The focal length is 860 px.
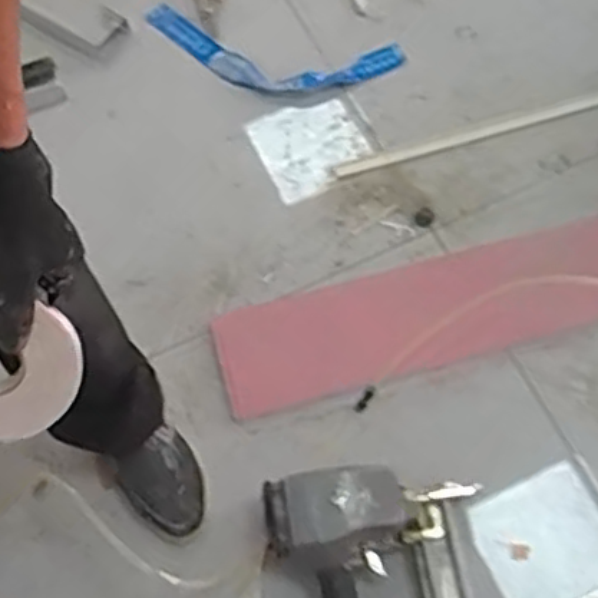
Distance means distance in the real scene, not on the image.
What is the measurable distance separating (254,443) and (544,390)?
366mm

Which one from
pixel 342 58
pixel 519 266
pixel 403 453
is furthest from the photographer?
pixel 342 58

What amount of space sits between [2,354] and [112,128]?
2.494ft

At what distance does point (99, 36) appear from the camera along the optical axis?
132.1 cm

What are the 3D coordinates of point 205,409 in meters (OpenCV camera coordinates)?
(-0.118, 0.140, 1.089)

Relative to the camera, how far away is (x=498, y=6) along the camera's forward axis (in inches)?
51.55

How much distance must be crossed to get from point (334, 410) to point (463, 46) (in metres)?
0.595

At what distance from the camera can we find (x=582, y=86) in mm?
1255

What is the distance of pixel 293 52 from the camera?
1302mm

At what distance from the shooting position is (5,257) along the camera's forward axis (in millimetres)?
526

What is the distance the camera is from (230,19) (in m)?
1.331

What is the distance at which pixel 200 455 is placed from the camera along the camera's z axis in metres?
1.060

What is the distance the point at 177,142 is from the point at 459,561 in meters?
0.698

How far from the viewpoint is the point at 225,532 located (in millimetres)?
1016

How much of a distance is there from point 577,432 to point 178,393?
1.622 ft

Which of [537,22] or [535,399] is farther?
[537,22]

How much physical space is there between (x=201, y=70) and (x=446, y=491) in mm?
724

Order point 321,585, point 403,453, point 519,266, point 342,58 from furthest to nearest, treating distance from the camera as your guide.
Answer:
point 342,58 > point 519,266 > point 403,453 > point 321,585

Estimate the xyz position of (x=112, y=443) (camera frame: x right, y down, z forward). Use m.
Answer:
(-0.220, 0.171, 1.013)

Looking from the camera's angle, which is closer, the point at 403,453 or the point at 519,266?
the point at 403,453

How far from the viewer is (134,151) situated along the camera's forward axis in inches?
49.37

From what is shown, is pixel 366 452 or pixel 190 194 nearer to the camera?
pixel 366 452

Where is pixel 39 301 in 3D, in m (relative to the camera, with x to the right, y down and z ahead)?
(-0.169, 0.002, 0.557)
